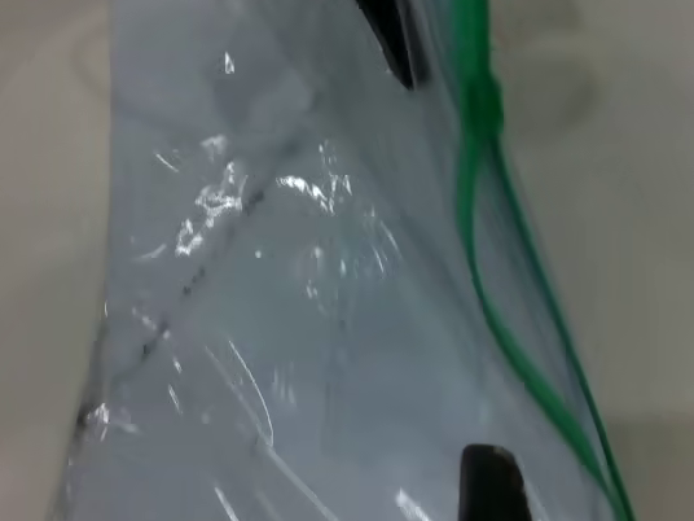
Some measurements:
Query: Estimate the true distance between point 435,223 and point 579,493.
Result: Approx. 0.123 m
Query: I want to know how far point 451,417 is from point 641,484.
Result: Approx. 0.076 m
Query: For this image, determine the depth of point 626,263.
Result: Approx. 0.327 m
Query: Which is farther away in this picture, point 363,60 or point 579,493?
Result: Point 363,60
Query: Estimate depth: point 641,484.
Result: Approx. 0.304 m
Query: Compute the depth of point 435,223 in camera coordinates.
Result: Approx. 0.340 m
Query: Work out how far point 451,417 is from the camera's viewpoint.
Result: Approx. 0.314 m
